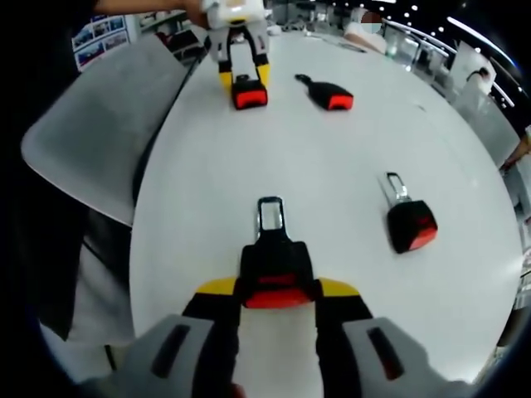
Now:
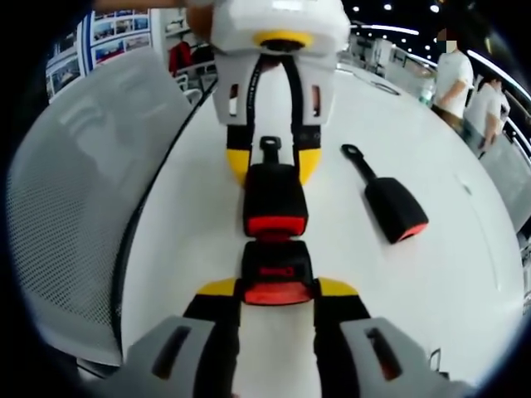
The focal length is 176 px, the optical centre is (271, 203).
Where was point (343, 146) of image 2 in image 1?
[296, 75]
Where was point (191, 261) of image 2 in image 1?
[200, 129]
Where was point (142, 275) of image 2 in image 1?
[165, 146]
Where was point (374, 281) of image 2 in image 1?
[318, 126]
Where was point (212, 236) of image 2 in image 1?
[213, 117]
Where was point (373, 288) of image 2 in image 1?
[318, 129]
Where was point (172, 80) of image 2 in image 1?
[171, 55]
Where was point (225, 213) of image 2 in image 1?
[220, 108]
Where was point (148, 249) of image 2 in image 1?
[170, 134]
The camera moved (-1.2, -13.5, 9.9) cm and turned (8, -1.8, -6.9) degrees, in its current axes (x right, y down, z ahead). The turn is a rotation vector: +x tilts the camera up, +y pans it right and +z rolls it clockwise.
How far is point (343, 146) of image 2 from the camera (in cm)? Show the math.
Same point in image 1: (296, 75)
Lens distortion: too large to triangulate
Estimated depth ≈ 23.2 cm
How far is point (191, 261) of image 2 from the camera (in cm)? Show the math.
Same point in image 1: (200, 129)
Lens distortion: too large to triangulate
Estimated depth ≈ 13.6 cm
